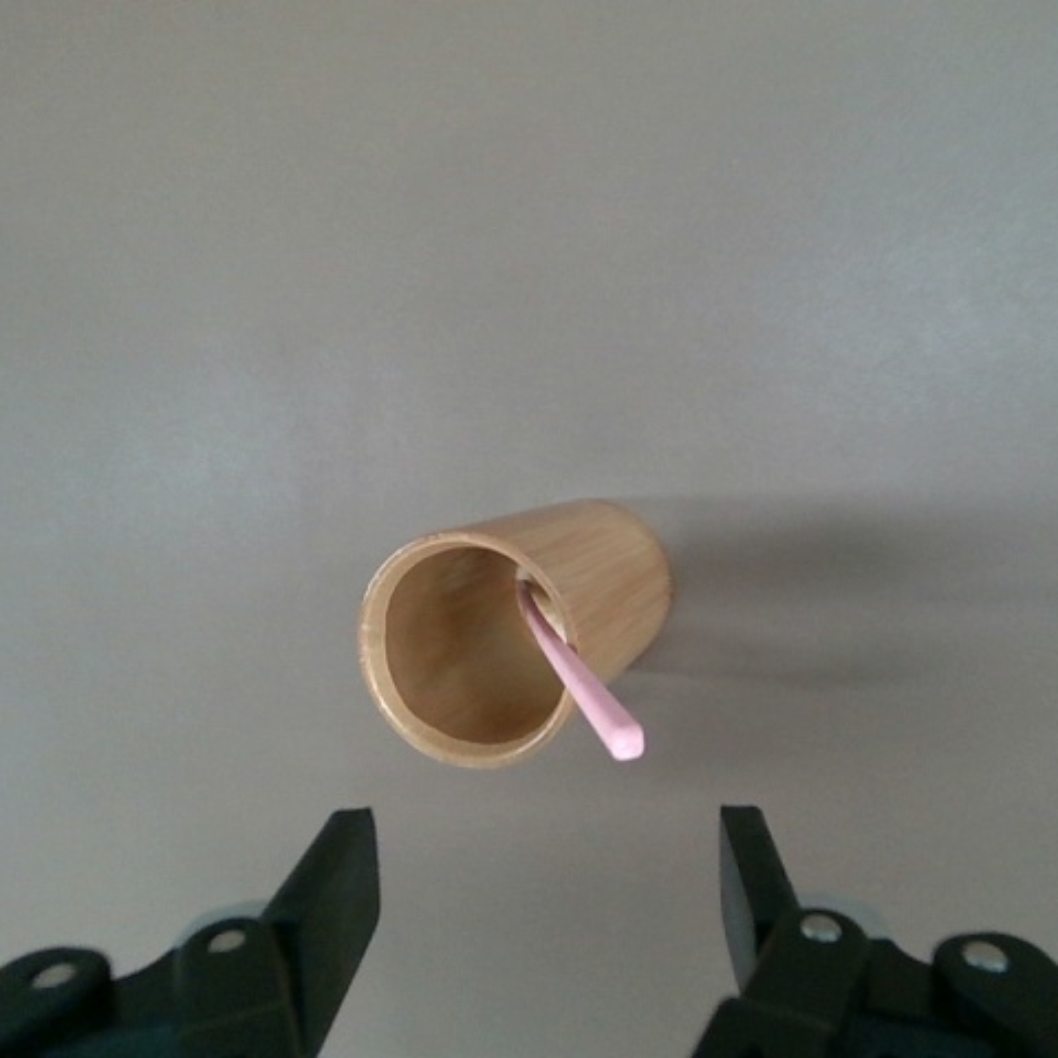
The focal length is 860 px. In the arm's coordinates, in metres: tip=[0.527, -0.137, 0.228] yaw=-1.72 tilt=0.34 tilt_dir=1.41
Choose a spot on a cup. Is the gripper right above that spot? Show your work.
Cup: pixel (457, 673)
Spot straight below the gripper: (746, 608)
Error right in the picture ~ -0.106 m
Error up in the picture ~ -0.018 m
Picture right, in the arm's axes = (cos(yaw), sin(yaw)) = (cos(-1.72), sin(-1.72)) = (-0.149, -0.989)
Picture up, in the arm's axes = (-sin(yaw), cos(yaw)) = (0.989, -0.149)
Move = error right * picture right + error up * picture up = -0.106 * (-0.149, -0.989) + (-0.018) * (0.989, -0.149) = (-0.002, 0.108) m
Goal = tip + move = (0.527, -0.137) + (-0.002, 0.108) = (0.525, -0.029) m
Distance to move = sqrt((-0.002)**2 + 0.108**2) = 0.108 m
Lined up (within 0.02 m)? 0.108 >= 0.02, so no
